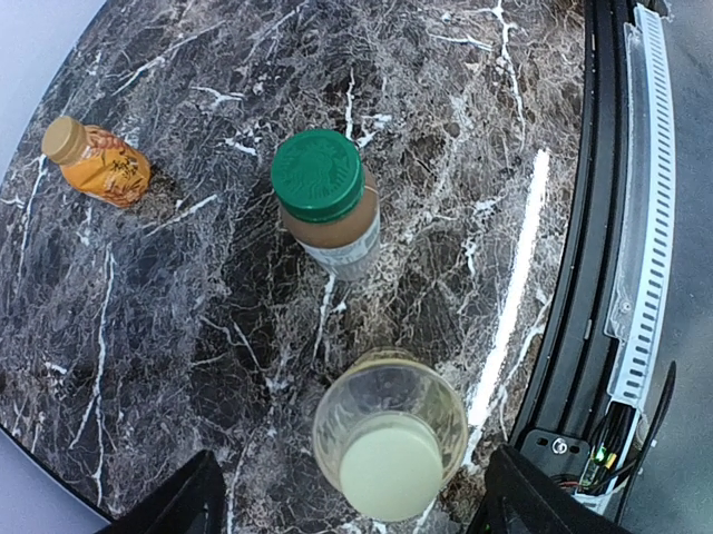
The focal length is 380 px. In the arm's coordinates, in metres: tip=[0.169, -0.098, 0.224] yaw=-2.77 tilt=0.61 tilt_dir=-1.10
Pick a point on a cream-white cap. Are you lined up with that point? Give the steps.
Cream-white cap: pixel (390, 473)
Where the gripper would land if lowered vertically: (356, 467)
Gap right in the image ≈ 0.009 m
Gap up in the image ≈ -0.001 m
Image right, in the arm's axes = (cos(yaw), sin(yaw)) = (cos(-2.77), sin(-2.77)) = (-0.932, -0.363)
Image up, in the arm's axes = (-sin(yaw), cos(yaw)) = (0.363, -0.932)
Move = gap right · image right + gap up · image up = 0.009 · (-0.932, -0.363) + (-0.001) · (0.363, -0.932) = (-0.009, -0.002) m
Goal = tip + move = (0.169, -0.098) + (-0.009, -0.002) = (0.160, -0.100) m
Distance to move = √((-0.009)² + (-0.002)²) = 0.009 m
Lined up (within 0.02 m)? 0.009 < 0.02, so yes
